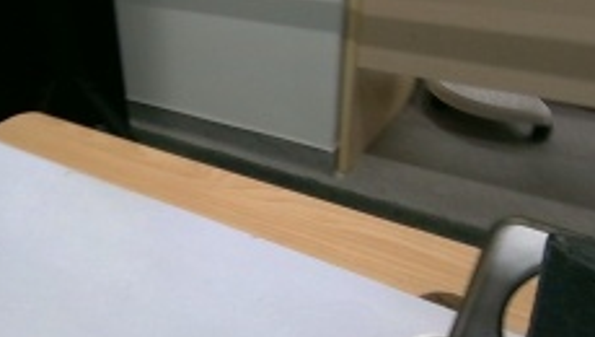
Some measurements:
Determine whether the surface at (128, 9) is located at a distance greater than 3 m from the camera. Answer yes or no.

No.

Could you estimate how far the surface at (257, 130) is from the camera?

1.74 m.

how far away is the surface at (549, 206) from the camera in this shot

1.54 m.

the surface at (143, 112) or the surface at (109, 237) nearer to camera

The surface at (109, 237).

